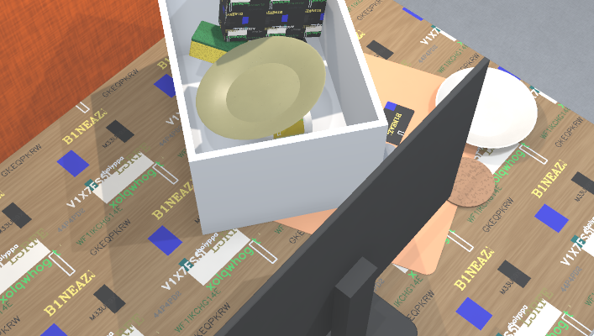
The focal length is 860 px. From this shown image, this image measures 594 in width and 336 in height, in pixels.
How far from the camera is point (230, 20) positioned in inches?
56.84

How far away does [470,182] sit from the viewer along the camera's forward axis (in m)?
1.474

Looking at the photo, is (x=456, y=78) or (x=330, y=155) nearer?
(x=330, y=155)

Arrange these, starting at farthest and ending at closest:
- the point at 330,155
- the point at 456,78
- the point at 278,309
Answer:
the point at 456,78, the point at 330,155, the point at 278,309

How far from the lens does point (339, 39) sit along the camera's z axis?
1455 millimetres

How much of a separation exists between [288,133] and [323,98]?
0.118 meters

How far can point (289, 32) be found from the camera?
1.493 m

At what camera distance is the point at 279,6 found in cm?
144.7

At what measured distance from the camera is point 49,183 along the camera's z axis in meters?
1.480

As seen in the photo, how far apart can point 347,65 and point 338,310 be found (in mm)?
478

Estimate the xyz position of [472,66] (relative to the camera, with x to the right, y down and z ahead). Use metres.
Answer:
(0.335, -0.193, 1.623)

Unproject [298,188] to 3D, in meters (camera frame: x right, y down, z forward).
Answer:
(0.003, 0.033, 1.369)

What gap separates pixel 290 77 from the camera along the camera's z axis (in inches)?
55.49

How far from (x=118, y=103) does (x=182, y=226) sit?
289 millimetres

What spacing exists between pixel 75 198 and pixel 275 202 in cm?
35.0

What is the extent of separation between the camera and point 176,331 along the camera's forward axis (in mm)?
1334

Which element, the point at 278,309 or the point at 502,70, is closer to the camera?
the point at 278,309

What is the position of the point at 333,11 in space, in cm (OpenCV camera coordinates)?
(6.3, -26.8, 145.8)

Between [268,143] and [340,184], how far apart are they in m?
0.184

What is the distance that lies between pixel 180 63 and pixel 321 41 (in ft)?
0.889

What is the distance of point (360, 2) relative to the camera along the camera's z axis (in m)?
1.712

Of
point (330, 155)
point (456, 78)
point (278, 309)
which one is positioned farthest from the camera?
point (456, 78)
